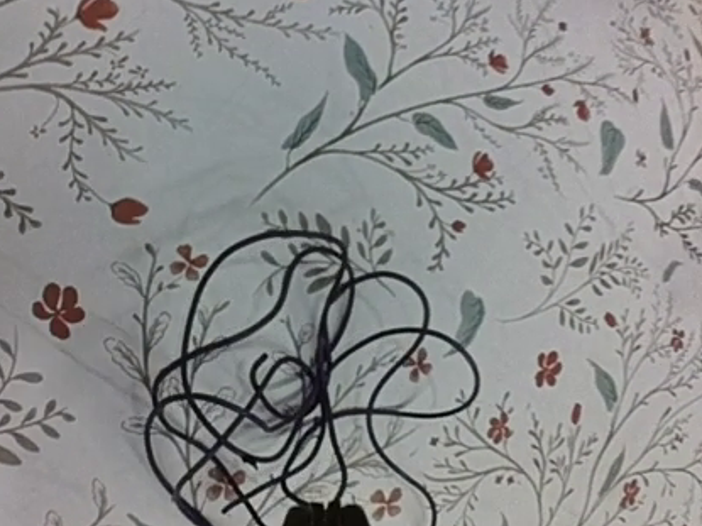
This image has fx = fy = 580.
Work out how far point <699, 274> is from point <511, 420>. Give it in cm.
16.6 centimetres.

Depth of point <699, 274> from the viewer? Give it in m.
0.301 metres.

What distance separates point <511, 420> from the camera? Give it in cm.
23.3 centimetres.

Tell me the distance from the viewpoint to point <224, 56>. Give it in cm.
19.6 centimetres.

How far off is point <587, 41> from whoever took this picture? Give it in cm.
27.9 centimetres.

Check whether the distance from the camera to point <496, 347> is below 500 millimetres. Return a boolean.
True

